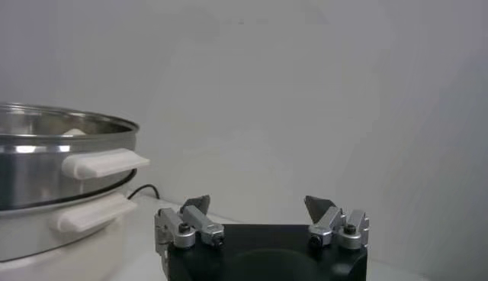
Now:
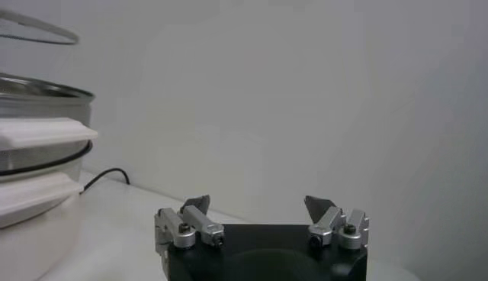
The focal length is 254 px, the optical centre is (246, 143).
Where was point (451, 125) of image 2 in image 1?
[456, 139]
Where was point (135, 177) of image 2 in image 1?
[164, 191]
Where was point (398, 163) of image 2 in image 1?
[407, 174]
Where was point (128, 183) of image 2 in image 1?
[158, 198]
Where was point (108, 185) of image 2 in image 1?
[142, 200]
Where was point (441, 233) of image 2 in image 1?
[453, 239]
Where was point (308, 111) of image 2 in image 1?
[321, 129]
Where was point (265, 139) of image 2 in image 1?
[283, 155]
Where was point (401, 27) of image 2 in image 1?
[404, 51]
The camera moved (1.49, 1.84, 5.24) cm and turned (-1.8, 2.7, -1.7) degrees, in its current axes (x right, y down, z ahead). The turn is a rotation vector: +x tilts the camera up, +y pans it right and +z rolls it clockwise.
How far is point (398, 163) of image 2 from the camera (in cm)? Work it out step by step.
In image 1: (407, 174)
Lens distortion: small
Corrected for the turn = (407, 174) rotated by (1.8, -2.7, 1.7) degrees = (389, 170)
Disparity in x = 389 - 398 = -9 px, too small to triangulate
Depth ≈ 45.5 cm
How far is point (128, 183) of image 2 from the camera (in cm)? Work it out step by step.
In image 1: (158, 198)
Lens distortion: small
Corrected for the turn = (158, 198) rotated by (1.8, -2.7, 1.7) degrees = (143, 188)
Disparity in x = 143 - 128 = 15 px
Pixels from centre = 143 - 246 = -103 px
Depth = (focal length · move right - pixels from centre · move ahead) / disparity = (254 · 1.49 - (-103) · 5.24) / 15 = (378.46 - (-539.72)) / 15 = 918.18 / 15 = 61.2 cm
